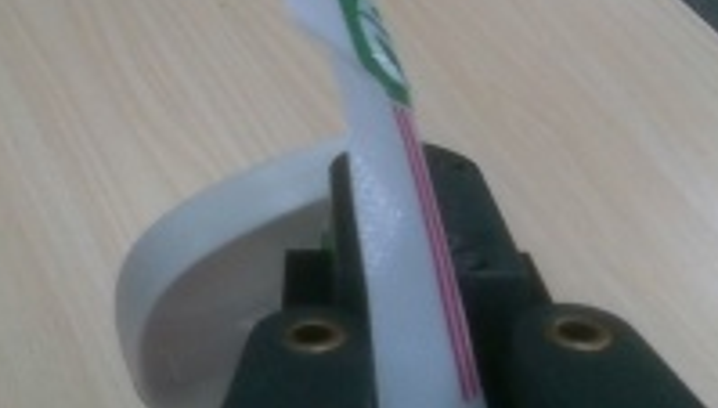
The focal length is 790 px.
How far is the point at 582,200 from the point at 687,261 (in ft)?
0.18

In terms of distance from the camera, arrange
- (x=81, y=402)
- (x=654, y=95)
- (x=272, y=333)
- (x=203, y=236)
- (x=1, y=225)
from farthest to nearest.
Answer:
1. (x=654, y=95)
2. (x=1, y=225)
3. (x=81, y=402)
4. (x=203, y=236)
5. (x=272, y=333)

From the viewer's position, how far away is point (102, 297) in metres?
0.31

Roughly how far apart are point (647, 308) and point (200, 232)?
0.28 meters

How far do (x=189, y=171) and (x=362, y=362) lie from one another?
11.52 inches

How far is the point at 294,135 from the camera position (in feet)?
1.23

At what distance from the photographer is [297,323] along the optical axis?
0.247 ft

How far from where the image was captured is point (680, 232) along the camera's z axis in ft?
1.27

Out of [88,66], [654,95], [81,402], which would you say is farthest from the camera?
[654,95]

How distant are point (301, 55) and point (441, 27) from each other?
8.6 centimetres

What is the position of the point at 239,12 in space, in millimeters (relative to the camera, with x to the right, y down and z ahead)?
(-64, -103, 412)

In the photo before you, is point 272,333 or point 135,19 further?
point 135,19

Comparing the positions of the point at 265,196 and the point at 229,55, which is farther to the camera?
the point at 229,55

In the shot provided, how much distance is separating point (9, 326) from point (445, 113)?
0.23 metres

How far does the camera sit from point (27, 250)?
0.31m

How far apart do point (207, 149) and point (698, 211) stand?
24.3 centimetres

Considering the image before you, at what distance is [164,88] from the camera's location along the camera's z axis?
37.4 cm

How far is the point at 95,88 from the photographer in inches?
14.38

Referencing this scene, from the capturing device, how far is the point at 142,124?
359mm

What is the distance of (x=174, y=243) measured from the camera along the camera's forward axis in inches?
5.25

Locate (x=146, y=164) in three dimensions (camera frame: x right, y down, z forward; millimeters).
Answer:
(-96, -18, 347)

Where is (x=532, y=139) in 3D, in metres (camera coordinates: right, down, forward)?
(0.087, -0.034, 0.402)
